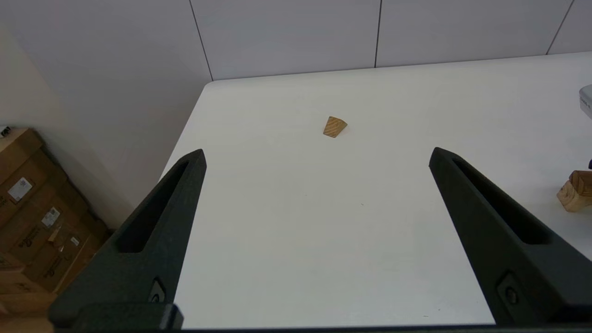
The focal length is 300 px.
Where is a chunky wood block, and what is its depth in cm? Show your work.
Location: (574, 194)
Edge pixels: (574, 170), (574, 211)
Apparent size = 211 - 170 = 41 px
Real size ≈ 5.1 cm
Distance = focal length × real size / apparent size = 300 × 5.1 / 41 = 37.3 cm
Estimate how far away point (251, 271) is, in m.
0.35
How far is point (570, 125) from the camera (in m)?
0.51
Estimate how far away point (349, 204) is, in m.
0.41
